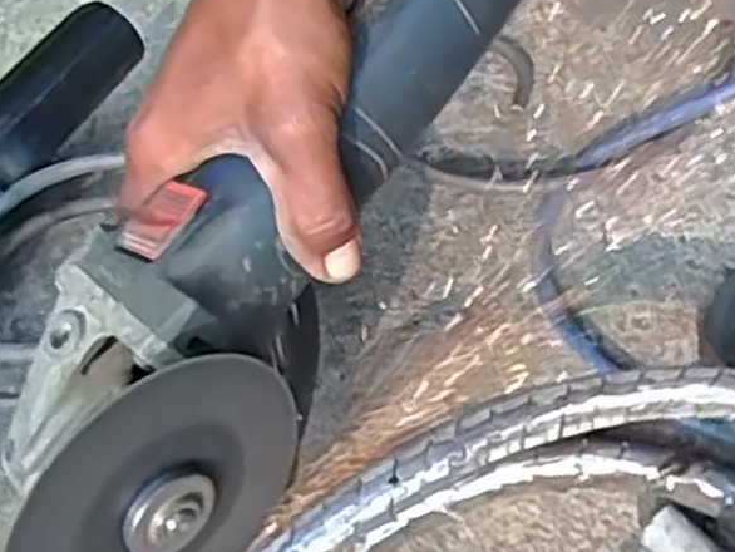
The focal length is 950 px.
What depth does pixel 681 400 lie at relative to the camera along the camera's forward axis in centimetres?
36.9

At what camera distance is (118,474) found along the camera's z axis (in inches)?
11.23

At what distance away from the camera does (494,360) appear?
46.3cm

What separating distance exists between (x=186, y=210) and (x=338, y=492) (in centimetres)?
11.8

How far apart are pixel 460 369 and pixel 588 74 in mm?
212

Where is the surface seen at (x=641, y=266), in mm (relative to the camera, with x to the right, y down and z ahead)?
(140, -6, 487)

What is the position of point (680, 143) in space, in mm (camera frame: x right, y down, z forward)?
(173, -73, 520)

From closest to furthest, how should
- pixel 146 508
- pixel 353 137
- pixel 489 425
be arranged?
1. pixel 146 508
2. pixel 353 137
3. pixel 489 425

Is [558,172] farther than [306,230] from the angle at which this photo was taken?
Yes

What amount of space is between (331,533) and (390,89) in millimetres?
155

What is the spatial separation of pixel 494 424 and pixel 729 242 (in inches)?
7.93

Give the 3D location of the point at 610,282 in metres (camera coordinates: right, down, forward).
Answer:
(0.122, 0.002, 0.482)

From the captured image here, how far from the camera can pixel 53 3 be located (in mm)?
643

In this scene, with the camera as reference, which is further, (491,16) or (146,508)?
(491,16)

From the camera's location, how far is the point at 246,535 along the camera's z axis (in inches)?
13.44

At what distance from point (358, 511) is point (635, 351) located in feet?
0.581

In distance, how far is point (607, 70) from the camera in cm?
56.3

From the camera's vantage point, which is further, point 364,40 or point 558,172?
point 558,172

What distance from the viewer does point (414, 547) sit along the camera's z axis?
419mm

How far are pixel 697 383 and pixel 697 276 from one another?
5.09 inches

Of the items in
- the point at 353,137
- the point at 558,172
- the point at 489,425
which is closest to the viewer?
the point at 353,137

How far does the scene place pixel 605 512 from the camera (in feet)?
1.380

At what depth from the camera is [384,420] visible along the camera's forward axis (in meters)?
0.453
